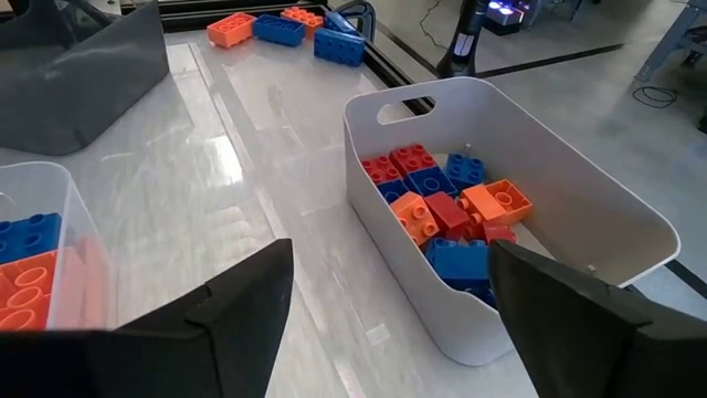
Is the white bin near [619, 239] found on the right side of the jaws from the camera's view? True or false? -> true
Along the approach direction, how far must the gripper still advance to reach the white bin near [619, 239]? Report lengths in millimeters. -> Something like 111 millimeters.
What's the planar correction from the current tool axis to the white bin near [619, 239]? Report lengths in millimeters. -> Shift 162 millimeters to the right and 50 millimeters down.
